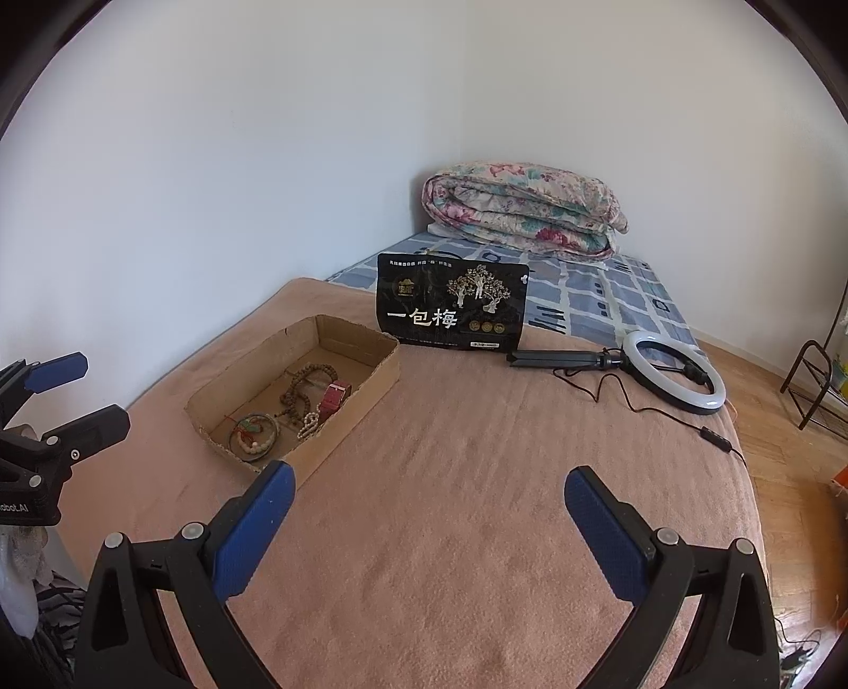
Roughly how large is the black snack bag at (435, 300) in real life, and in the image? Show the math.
True size ≈ 23.5 cm
Opposite edges: (376, 295), (524, 308)
Apparent size = √((524 − 376)² + (308 − 295)²) = 149 px
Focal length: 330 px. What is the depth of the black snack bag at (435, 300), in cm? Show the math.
Depth = focal length × true size ÷ apparent size = 330 × 23.5 ÷ 149 = 52.0 cm
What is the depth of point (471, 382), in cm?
47.2
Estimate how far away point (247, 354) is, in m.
0.40
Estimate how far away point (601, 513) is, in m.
0.08
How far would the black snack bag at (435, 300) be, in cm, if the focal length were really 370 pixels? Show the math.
Depth = focal length × true size ÷ apparent size = 370 × 23.5 ÷ 149 = 58.4 cm
